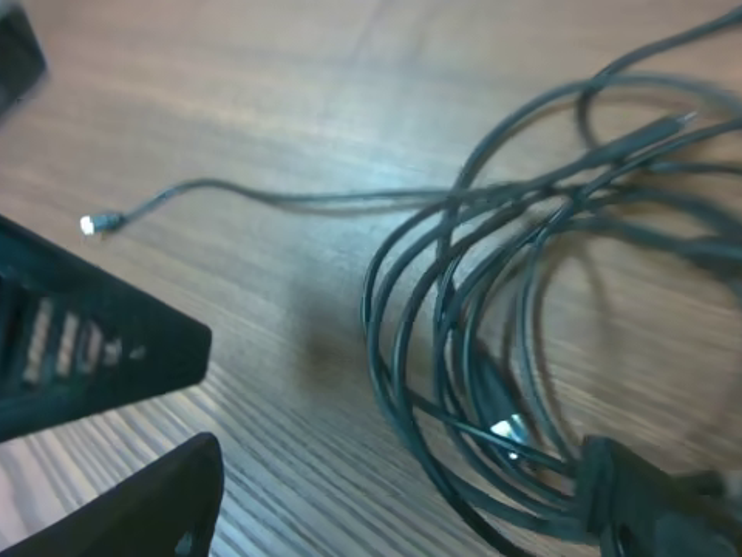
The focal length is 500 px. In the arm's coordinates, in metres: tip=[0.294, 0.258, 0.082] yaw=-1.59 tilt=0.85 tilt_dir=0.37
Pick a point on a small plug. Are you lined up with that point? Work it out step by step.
Small plug: pixel (98, 223)
Spot straight below the gripper: (514, 458)
Gap right in the picture ≈ -0.267 m
Gap up in the picture ≈ 0.142 m
Picture right, in the arm's axes = (cos(yaw), sin(yaw)) = (cos(-1.59), sin(-1.59)) = (-0.019, -1.000)
Picture up, in the arm's axes = (-sin(yaw), cos(yaw)) = (1.000, -0.019)
Move = gap right × picture right + gap up × picture up = -0.267 × (-0.019, -1.000) + 0.142 × (1.000, -0.019) = (0.147, 0.264) m
New position = tip + move = (0.294, 0.258) + (0.147, 0.264) = (0.441, 0.522) m
Length of the move = √(0.147² + 0.264²) = 0.302 m
Lined up (within 0.02 m)? 0.302 ≥ 0.02, so no
